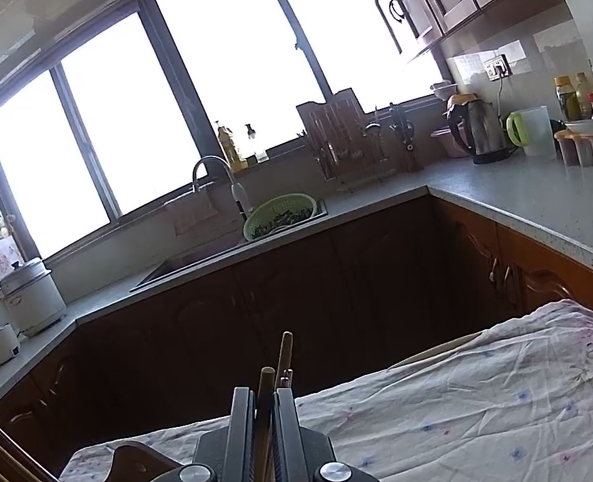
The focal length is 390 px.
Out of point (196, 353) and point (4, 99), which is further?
point (4, 99)

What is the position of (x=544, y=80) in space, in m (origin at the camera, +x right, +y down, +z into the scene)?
(0.853, -0.580, 1.039)

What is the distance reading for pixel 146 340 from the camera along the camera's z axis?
135.3cm

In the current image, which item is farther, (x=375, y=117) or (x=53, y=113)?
(x=53, y=113)

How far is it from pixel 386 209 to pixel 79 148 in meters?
1.734

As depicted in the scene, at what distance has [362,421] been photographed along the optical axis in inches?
14.86

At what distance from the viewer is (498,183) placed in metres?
0.921

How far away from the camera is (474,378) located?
0.372m

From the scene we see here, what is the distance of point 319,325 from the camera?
132.6cm

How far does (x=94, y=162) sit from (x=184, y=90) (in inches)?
25.67

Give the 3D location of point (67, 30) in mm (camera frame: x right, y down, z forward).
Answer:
(-1266, -1293, 1714)

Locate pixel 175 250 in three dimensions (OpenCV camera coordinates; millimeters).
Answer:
(-598, 40, 1852)

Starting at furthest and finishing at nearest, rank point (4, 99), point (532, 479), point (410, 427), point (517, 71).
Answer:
1. point (4, 99)
2. point (517, 71)
3. point (410, 427)
4. point (532, 479)

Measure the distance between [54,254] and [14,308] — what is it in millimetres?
713

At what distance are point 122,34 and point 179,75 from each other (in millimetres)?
470

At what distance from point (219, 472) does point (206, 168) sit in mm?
1842

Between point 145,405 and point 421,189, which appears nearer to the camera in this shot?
point 421,189

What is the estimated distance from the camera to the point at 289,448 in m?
0.083

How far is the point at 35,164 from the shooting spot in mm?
1956

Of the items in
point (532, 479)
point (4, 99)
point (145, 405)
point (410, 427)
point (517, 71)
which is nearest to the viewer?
point (532, 479)

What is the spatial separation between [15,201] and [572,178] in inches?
107.72

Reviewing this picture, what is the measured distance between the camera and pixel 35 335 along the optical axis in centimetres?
135.9

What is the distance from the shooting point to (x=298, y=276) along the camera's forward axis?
1288 mm
